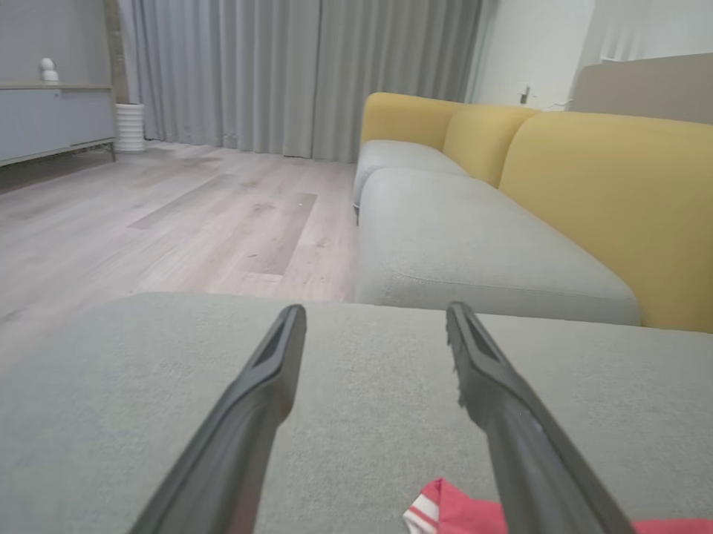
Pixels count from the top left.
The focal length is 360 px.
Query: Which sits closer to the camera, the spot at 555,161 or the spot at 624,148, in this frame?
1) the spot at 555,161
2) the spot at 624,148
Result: 2
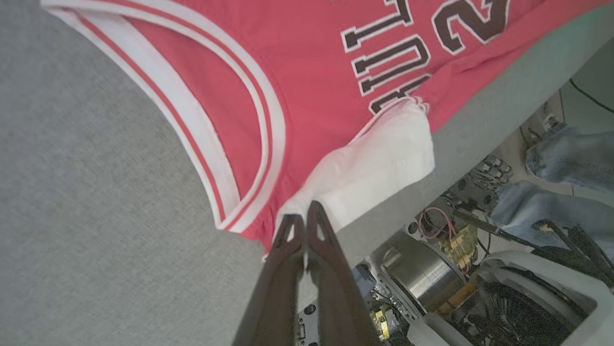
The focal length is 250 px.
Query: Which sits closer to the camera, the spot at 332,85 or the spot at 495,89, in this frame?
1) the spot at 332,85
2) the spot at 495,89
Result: 1
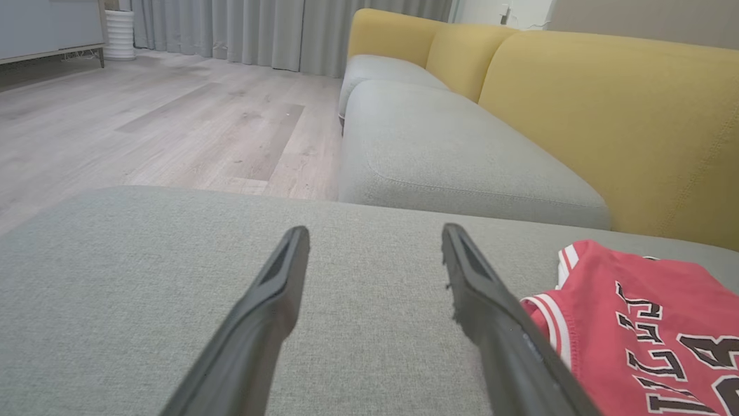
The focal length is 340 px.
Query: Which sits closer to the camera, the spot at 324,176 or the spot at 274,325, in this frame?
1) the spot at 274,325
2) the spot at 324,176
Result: 1
